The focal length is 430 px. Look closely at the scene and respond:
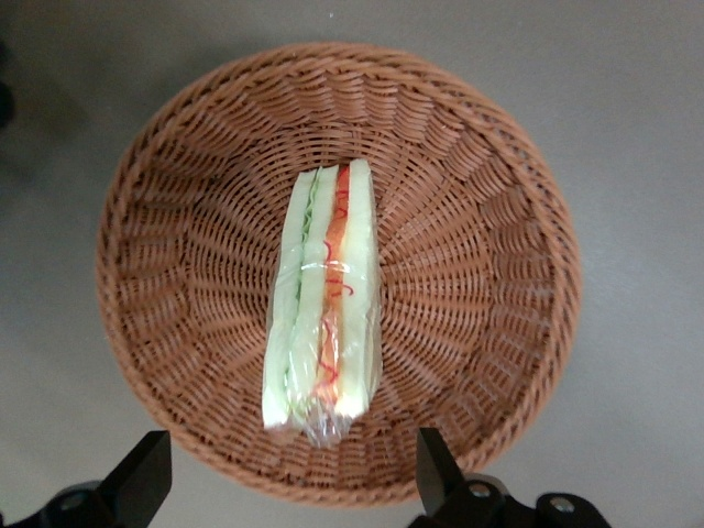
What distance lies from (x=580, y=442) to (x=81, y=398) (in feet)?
1.326

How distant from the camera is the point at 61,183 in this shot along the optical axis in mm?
309

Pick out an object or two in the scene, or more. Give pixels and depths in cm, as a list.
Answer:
- basket (495,210): 26.3 cm
- sandwich (323,303): 21.3 cm

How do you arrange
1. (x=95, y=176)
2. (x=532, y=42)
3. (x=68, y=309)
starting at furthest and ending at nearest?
(x=68, y=309) → (x=95, y=176) → (x=532, y=42)

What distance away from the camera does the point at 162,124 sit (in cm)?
23.8

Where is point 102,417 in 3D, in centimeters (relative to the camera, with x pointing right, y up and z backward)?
(-21.3, -12.5, -35.7)

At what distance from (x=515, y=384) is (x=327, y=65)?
21.9 centimetres

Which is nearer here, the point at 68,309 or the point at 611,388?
the point at 611,388

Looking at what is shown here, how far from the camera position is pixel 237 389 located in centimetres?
32.2

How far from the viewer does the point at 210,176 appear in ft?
0.926

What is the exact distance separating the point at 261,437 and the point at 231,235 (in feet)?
0.485

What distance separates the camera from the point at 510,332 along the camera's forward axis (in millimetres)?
278

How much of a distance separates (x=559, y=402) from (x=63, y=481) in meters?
0.427

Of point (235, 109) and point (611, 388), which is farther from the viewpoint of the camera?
point (611, 388)

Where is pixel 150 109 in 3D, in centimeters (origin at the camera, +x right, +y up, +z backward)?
(-14.0, 11.0, -29.0)

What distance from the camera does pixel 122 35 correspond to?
280mm

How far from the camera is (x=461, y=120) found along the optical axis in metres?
0.227

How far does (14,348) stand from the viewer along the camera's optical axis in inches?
13.69
